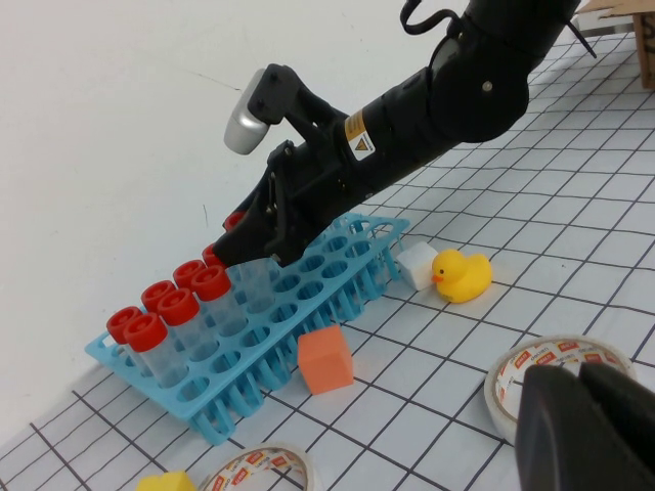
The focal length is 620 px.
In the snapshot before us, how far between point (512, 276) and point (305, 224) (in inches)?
7.29

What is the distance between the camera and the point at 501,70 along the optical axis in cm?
39.0

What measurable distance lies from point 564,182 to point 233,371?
1.275 ft

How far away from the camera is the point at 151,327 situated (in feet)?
1.513

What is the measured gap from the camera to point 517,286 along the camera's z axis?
51.8 cm

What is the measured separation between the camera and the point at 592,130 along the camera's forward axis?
0.718 metres

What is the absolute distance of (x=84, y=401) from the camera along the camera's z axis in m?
0.604

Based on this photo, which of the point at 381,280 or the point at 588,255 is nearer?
the point at 588,255

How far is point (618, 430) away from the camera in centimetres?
9.1

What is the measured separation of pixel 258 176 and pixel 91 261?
0.223 m

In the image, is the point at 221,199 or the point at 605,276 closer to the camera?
the point at 605,276

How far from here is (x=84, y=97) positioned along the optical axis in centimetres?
60.3

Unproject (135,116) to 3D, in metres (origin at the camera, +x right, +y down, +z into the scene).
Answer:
(-0.198, -0.138, 0.640)

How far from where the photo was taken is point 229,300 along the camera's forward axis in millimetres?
507

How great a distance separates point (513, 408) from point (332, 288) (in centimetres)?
18.3

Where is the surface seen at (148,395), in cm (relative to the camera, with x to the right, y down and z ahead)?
(-14.1, 11.3, 48.7)

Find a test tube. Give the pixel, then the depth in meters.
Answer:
[253,286], 0.529 meters

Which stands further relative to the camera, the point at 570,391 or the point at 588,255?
the point at 588,255
